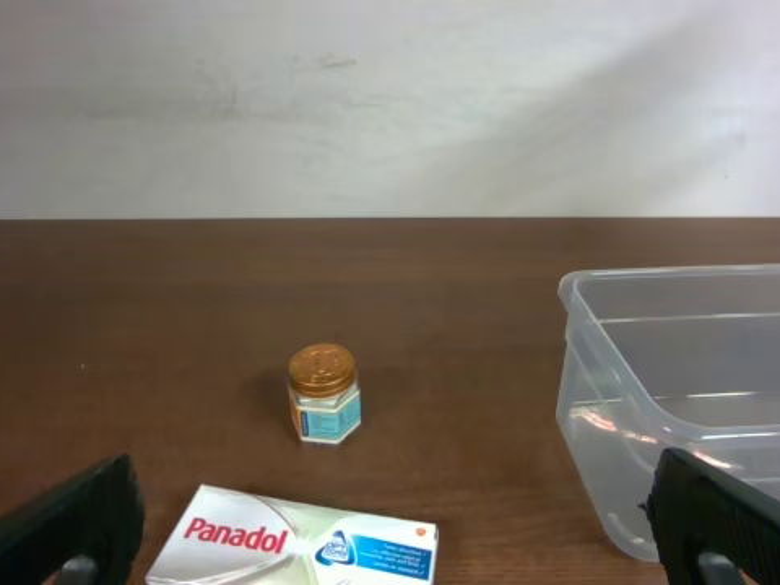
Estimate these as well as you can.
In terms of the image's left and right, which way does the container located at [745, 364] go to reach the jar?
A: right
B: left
B
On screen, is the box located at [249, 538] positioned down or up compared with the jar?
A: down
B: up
A
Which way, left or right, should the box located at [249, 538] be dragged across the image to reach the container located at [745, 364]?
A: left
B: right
B
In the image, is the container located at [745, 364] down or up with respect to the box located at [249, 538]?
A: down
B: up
B
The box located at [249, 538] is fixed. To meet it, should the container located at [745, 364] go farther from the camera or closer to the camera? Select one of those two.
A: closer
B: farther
A
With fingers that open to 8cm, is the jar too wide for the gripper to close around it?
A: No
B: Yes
A
